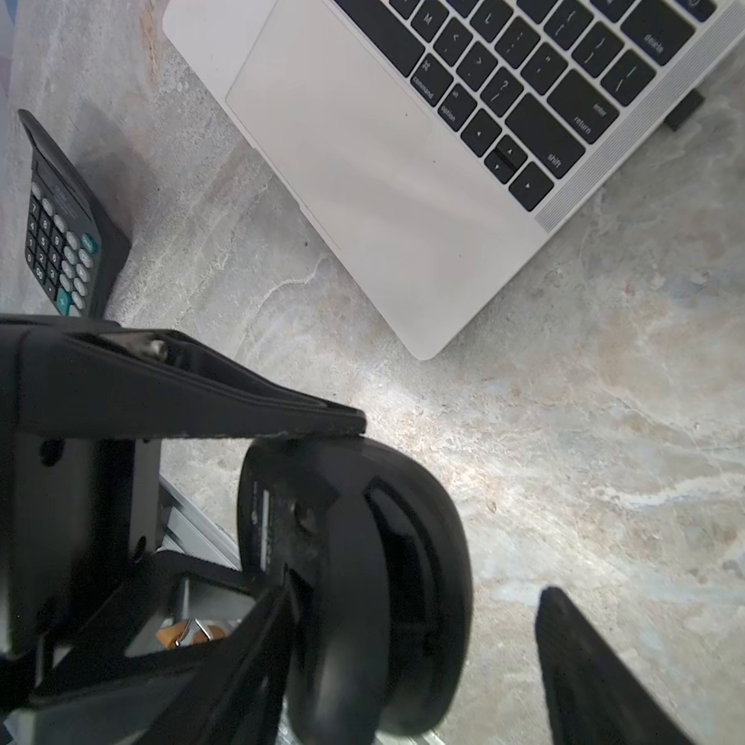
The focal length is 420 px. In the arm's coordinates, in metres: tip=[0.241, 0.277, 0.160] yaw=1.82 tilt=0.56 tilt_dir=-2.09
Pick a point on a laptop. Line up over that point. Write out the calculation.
Laptop: pixel (442, 122)
Going straight down, the gripper lands at: (421, 610)
Error right in the image ≈ -0.050 m (as if seen from straight overhead; perspective puts the point's pixel right of the landing spot)
Error up in the image ≈ 0.167 m
Image right, in the arm's axes = (cos(yaw), sin(yaw)) = (cos(1.82), sin(1.82)) = (-0.247, 0.969)
Image up, in the arm's axes = (-sin(yaw), cos(yaw)) = (-0.969, -0.247)
Move = error right · image right + error up · image up = -0.050 · (-0.247, 0.969) + 0.167 · (-0.969, -0.247) = (-0.149, -0.090) m
Target = tip + move = (0.241, 0.277) + (-0.149, -0.090) = (0.092, 0.187) m
Length of the move = √((-0.149)² + (-0.090)²) = 0.174 m
Lined up already (within 0.02 m)? 0.174 ≥ 0.02, so no
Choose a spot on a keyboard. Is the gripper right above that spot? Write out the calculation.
Keyboard: pixel (529, 76)
Going straight down, the gripper lands at: (421, 610)
Error right in the image ≈ -0.004 m
Error up in the image ≈ 0.178 m
Image right, in the arm's axes = (cos(yaw), sin(yaw)) = (cos(1.82), sin(1.82)) = (-0.247, 0.969)
Image up, in the arm's axes = (-sin(yaw), cos(yaw)) = (-0.969, -0.247)
Move = error right · image right + error up · image up = -0.004 · (-0.247, 0.969) + 0.178 · (-0.969, -0.247) = (-0.171, -0.048) m
Target = tip + move = (0.241, 0.277) + (-0.171, -0.048) = (0.070, 0.229) m
Length of the move = √((-0.171)² + (-0.048)²) = 0.178 m
Lined up (within 0.02 m)? 0.178 ≥ 0.02, so no
